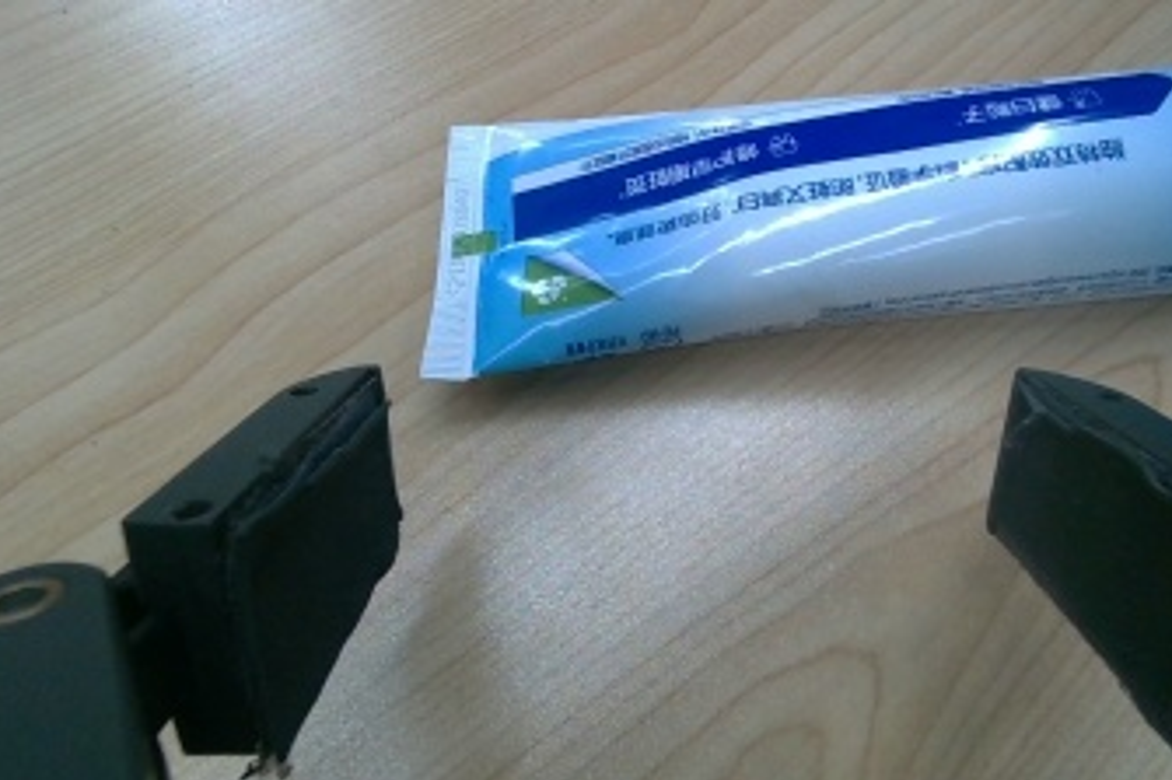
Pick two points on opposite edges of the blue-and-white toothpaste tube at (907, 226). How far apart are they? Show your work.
Physical size ~ 3.6 cm
Endpoints: (895, 96), (915, 312)
Size in pixels = sqrt((915 - 895)**2 + (312 - 96)**2) = 217 px
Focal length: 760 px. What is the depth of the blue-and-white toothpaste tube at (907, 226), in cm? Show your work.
Distance from the camera = focal length * physical size / size in pixels = 760 * 3.6 / 217 = 12.6 cm
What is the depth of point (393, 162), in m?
0.158
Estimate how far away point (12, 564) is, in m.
0.119
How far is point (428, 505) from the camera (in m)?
0.124
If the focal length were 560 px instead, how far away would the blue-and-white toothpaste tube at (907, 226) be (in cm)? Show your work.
Distance from the camera = focal length * physical size / size in pixels = 560 * 3.6 / 217 = 9.3 cm
